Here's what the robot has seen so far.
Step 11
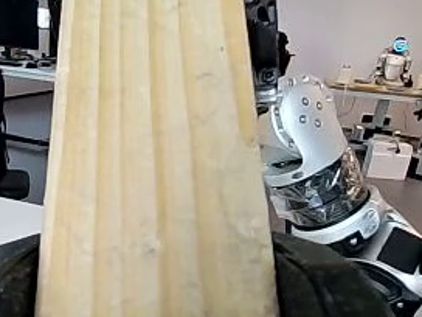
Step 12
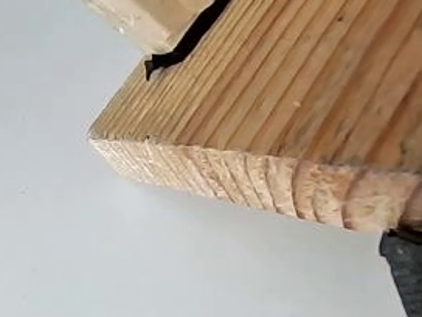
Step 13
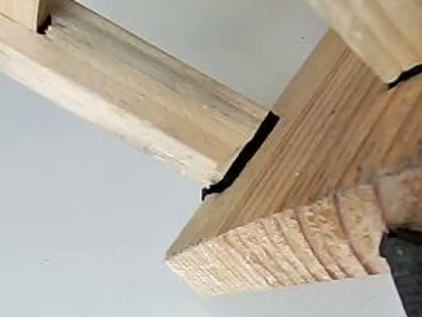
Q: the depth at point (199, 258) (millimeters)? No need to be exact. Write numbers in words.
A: one hundred eighty-one millimetres
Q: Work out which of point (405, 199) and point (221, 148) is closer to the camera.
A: point (405, 199)
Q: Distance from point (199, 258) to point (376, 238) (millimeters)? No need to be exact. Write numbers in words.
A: eighty-three millimetres
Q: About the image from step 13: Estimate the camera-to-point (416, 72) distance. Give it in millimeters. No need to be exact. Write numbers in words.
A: one hundred twenty-three millimetres
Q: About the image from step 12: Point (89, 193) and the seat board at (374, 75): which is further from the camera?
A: point (89, 193)
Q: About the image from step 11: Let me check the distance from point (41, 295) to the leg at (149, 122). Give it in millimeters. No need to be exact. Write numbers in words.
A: thirty-five millimetres
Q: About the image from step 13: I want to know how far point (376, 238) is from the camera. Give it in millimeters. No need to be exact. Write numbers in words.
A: one hundred eleven millimetres
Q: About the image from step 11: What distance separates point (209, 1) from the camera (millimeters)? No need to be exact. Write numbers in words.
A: ninety-eight millimetres
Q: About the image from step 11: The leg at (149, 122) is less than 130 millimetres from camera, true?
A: yes
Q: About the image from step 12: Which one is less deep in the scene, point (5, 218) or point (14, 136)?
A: point (5, 218)
